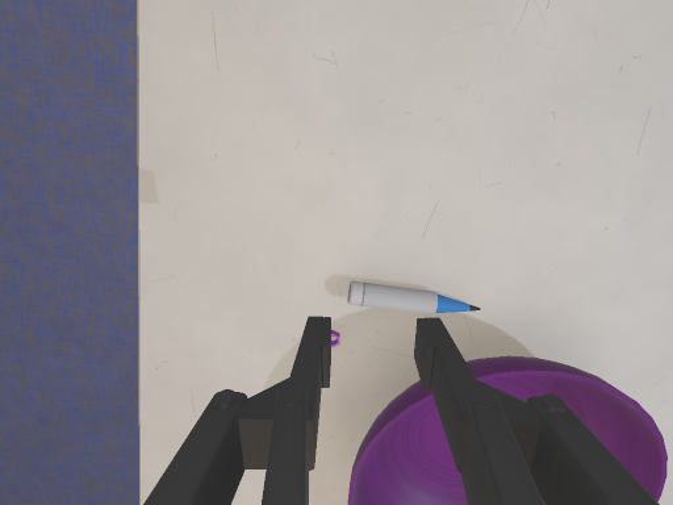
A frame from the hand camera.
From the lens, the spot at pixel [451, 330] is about 24.9 cm away.
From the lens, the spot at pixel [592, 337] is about 25.1 cm away.
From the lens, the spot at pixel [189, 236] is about 22.4 cm away.
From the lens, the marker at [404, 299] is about 22.4 cm away.
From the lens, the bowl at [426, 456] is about 28.3 cm away.
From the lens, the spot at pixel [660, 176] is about 21.3 cm away.
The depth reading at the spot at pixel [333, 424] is 27.7 cm.
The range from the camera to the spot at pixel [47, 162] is 102.3 cm.
